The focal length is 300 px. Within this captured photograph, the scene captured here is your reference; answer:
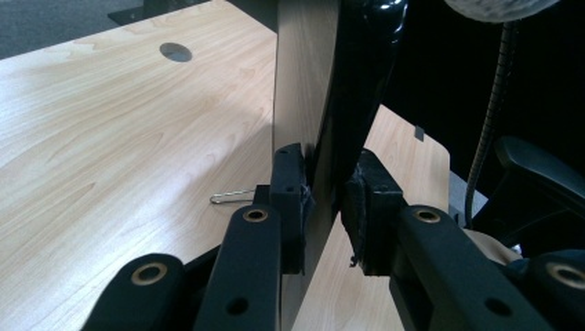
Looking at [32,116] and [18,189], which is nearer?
[18,189]

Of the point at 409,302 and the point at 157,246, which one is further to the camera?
the point at 157,246

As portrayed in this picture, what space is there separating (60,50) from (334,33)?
1.489 feet

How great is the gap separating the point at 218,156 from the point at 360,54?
1.079 ft

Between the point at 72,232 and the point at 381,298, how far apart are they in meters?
0.321

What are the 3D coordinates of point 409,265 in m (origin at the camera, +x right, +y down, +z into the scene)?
(0.028, 0.024, 0.073)

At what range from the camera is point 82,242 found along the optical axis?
0.258 metres

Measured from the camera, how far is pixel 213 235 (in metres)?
0.310

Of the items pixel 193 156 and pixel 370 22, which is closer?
pixel 370 22

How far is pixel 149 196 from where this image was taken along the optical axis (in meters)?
0.308

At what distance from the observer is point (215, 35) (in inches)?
21.46

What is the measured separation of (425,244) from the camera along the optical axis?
64mm

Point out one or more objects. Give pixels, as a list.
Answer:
- small wire clip [231,197]

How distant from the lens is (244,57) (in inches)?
21.22

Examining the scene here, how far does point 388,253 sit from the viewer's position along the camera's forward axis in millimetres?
83

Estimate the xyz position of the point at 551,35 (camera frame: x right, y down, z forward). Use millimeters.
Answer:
(557, -282, 641)

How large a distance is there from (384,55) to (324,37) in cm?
1.8

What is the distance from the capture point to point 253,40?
1.926 feet
